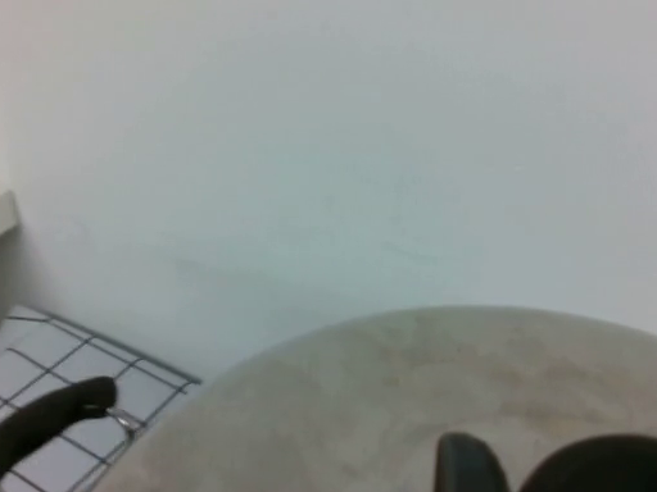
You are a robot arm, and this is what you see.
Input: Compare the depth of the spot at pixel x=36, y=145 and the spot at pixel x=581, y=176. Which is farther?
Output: spot at pixel x=36, y=145
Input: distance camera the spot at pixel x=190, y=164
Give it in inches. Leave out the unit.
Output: 20.0
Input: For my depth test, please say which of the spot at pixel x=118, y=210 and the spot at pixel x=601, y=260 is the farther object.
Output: spot at pixel x=118, y=210
